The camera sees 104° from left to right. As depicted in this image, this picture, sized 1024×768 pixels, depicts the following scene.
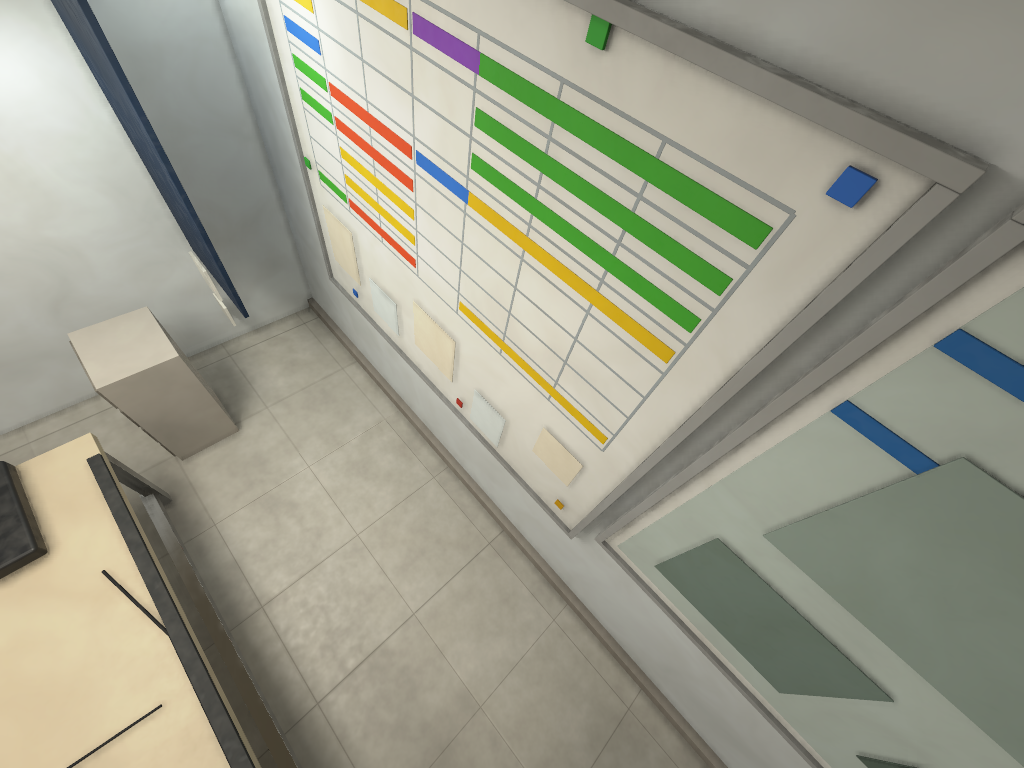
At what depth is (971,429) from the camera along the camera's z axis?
65.1 centimetres

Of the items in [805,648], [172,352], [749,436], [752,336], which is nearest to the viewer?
[752,336]

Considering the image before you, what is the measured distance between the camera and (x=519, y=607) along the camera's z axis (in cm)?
249.0

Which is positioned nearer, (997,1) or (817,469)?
(997,1)

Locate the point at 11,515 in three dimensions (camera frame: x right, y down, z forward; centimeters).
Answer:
(-204.5, 53.7, 164.3)

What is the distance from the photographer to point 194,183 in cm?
236.9

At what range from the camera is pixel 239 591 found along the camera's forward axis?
2.298 meters

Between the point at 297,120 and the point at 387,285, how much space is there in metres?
0.824

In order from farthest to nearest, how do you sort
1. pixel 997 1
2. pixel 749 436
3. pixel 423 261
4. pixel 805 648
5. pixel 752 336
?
pixel 423 261 → pixel 805 648 → pixel 749 436 → pixel 752 336 → pixel 997 1

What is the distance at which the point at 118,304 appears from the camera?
2517 mm

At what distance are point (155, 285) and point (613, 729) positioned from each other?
3846 mm

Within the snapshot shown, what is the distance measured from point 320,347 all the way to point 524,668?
275.1 cm

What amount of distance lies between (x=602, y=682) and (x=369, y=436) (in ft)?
7.112

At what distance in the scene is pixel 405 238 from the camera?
1688 millimetres

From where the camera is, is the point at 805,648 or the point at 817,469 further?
the point at 805,648

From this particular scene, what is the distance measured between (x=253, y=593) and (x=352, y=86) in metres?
2.586

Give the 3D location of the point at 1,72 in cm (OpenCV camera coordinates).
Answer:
(-210.7, -128.5, 165.9)

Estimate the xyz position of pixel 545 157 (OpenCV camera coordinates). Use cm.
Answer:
(8.2, -55.1, 97.8)

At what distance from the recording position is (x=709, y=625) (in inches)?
58.71

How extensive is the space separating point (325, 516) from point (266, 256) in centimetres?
193.7

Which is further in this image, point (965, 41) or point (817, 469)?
point (817, 469)

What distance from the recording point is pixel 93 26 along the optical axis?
1.277 m

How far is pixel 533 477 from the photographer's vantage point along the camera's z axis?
196.1 centimetres
